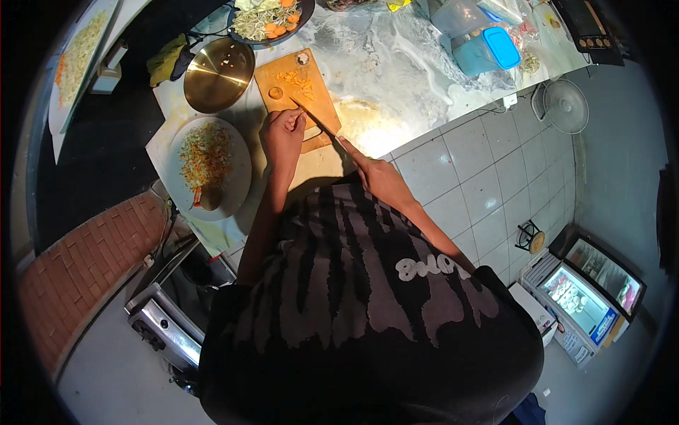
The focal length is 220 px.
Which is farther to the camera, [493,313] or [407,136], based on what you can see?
[407,136]

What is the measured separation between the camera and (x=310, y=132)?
0.452 m

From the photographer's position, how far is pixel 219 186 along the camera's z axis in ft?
1.491

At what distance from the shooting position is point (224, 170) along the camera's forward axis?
0.445 metres

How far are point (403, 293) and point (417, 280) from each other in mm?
22

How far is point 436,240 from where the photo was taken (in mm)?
366

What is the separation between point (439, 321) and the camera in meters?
0.171

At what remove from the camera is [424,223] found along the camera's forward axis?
1.217ft

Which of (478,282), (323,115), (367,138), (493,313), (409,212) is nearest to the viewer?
(493,313)

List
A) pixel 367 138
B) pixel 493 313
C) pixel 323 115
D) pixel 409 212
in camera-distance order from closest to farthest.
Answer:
pixel 493 313
pixel 409 212
pixel 323 115
pixel 367 138

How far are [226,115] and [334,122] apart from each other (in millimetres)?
265

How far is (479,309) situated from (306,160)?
426 millimetres

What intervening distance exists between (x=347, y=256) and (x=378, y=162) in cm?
21.3

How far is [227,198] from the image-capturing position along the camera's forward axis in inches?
18.56

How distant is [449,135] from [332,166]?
1260 mm

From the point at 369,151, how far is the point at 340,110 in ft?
0.376

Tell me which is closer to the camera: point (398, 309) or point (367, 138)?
point (398, 309)

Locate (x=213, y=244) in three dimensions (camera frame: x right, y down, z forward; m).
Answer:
(-0.357, 0.071, 0.523)

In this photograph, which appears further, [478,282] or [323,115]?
[323,115]

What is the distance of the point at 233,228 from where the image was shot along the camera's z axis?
0.515 m

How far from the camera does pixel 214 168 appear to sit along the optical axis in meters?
0.428

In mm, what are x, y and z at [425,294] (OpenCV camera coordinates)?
(82, 74, 196)

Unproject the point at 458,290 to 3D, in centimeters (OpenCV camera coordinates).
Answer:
(11.9, 7.3, 19.3)
